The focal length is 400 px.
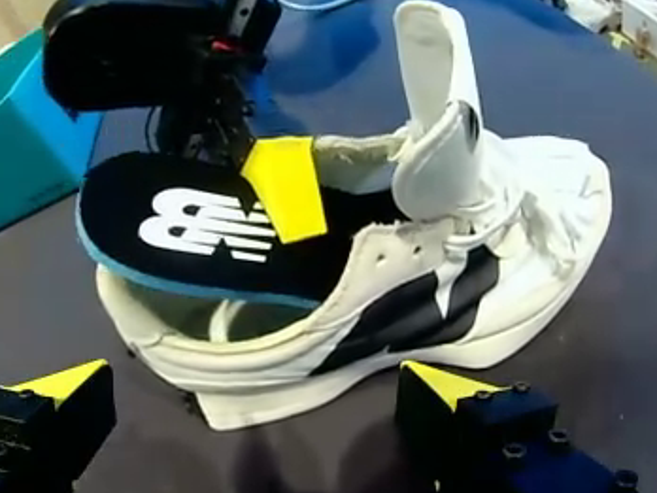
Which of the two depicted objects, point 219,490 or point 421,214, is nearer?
point 421,214

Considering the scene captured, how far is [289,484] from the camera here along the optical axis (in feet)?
0.618

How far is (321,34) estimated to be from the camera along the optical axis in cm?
45.9

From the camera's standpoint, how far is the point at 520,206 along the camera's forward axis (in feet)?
0.540

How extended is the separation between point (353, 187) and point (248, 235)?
0.053m

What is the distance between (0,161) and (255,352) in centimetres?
37.5

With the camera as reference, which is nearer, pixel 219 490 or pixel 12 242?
pixel 219 490

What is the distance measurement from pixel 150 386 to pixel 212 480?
0.079 meters

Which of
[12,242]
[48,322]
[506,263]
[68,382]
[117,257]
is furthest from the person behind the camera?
[12,242]

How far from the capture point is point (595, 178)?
181mm

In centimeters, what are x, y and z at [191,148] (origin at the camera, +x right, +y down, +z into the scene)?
(-7.4, -5.4, 20.4)

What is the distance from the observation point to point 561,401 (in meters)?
0.183

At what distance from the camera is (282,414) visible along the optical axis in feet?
0.676

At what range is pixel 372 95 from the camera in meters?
0.363

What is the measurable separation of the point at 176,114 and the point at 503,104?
0.279 metres

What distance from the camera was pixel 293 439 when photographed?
0.204 meters

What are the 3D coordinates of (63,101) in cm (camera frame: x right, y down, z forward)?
(-12.8, -7.1, 15.4)

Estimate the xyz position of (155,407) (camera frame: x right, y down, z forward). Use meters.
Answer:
(-0.106, 0.106, 0.225)

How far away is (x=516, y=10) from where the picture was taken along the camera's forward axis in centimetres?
41.9

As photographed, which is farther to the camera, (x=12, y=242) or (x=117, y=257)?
(x=12, y=242)

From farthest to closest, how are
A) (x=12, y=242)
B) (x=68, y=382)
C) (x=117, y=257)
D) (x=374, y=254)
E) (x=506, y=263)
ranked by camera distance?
(x=12, y=242) > (x=506, y=263) > (x=374, y=254) > (x=117, y=257) > (x=68, y=382)

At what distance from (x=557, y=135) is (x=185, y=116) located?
0.289 m

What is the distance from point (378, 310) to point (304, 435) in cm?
9.8
